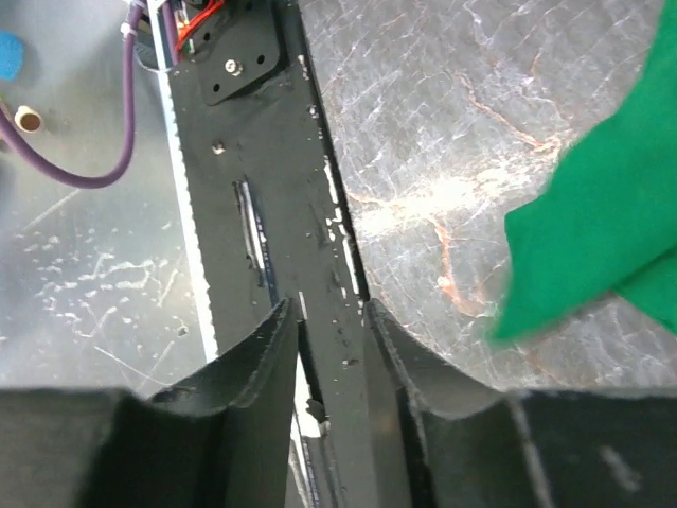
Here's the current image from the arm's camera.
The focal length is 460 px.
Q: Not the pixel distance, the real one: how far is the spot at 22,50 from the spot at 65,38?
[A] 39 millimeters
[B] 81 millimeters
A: B
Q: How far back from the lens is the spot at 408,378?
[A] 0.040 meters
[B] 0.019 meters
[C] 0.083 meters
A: C
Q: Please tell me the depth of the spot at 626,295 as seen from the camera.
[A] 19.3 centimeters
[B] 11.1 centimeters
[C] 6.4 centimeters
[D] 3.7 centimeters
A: A
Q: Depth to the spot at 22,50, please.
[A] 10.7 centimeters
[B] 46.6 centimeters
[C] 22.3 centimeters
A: B
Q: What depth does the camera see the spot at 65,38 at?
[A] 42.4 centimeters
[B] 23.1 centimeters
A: A
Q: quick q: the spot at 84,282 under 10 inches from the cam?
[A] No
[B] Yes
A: A
